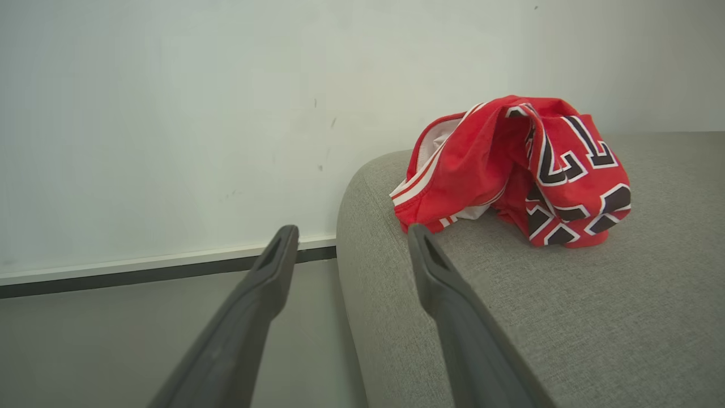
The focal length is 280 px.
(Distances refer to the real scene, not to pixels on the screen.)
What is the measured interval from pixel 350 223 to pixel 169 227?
42.7 centimetres

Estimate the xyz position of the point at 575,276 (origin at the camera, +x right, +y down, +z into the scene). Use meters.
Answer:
(0.158, 0.039, 0.200)

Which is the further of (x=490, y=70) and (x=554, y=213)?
(x=490, y=70)

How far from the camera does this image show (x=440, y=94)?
0.53 meters

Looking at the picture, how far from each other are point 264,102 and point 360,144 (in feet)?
0.62

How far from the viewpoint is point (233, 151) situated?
507mm

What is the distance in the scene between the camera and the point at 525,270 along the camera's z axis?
0.21 meters

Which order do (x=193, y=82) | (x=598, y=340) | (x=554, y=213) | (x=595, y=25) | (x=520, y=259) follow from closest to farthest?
(x=598, y=340) → (x=554, y=213) → (x=520, y=259) → (x=193, y=82) → (x=595, y=25)

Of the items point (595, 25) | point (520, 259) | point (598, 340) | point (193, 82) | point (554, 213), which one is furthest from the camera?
point (595, 25)

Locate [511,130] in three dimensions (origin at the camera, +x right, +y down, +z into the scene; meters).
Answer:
(0.102, -0.065, 0.187)

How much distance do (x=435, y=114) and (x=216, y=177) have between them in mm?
448

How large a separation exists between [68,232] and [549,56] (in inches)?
40.09

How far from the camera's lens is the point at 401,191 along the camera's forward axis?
268mm

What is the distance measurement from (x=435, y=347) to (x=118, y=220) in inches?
25.29

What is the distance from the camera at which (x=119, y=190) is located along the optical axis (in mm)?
499

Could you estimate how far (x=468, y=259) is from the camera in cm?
23.2

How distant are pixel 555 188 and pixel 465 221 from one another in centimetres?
9.5

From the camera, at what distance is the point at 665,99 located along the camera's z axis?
62.8 cm

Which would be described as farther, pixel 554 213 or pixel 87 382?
pixel 87 382

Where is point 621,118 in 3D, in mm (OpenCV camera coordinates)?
(626, -257, 639)

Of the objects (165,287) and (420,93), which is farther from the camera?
(165,287)

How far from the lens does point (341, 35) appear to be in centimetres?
44.3

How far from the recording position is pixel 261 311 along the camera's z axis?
3.07 inches
